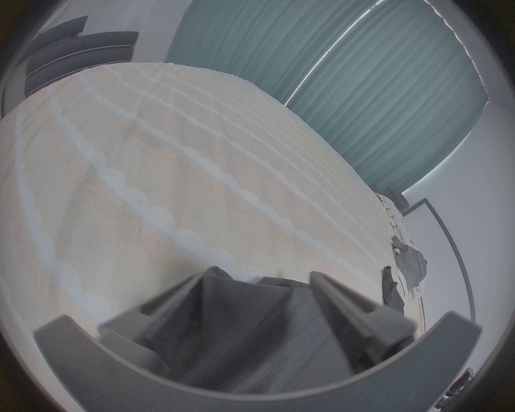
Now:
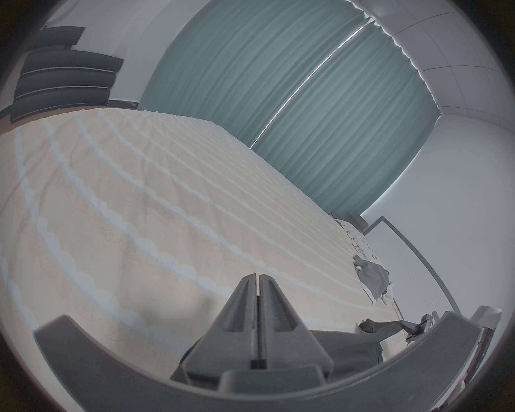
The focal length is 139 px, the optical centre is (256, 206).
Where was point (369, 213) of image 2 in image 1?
[411, 193]
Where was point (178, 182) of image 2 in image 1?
[183, 115]
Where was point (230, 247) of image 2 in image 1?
[241, 192]
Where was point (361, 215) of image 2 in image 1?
[403, 193]
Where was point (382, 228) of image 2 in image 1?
[424, 211]
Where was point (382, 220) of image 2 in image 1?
[425, 202]
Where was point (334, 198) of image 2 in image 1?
[376, 169]
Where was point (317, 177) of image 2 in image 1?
[358, 143]
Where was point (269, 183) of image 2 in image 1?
[305, 138]
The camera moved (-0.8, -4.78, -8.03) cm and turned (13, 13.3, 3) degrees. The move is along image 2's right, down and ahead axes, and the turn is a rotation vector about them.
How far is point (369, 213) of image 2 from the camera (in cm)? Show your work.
Match in image 1: (411, 193)
Lens distortion: too large to triangulate
Depth by eye ≈ 158.5 cm
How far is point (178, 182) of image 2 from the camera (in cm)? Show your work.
Match in image 1: (183, 115)
Lens distortion: too large to triangulate
Depth by eye ≈ 25.7 cm
